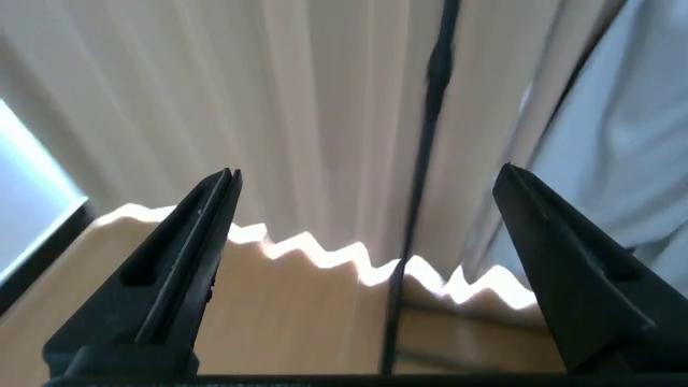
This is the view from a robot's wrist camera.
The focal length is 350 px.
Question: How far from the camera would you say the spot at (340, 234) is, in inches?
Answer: 46.5 in.

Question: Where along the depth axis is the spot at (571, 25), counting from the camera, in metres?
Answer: 0.518 m.

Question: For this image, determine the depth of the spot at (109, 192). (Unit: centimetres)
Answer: 139.6 cm.

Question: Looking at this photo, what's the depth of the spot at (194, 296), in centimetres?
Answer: 12.0 cm.

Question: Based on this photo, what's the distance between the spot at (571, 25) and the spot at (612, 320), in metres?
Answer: 0.577 m.

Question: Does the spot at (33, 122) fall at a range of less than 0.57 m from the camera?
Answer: No.

